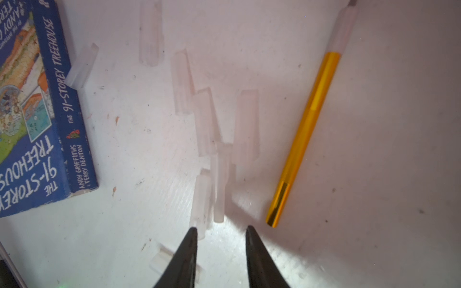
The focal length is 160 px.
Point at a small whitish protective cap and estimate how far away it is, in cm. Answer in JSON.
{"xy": [80, 69], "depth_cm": 16.7}
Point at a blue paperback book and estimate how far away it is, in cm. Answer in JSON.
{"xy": [47, 168], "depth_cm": 15.3}
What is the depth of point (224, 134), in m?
0.113
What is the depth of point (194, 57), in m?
0.118
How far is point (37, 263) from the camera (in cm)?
22.2
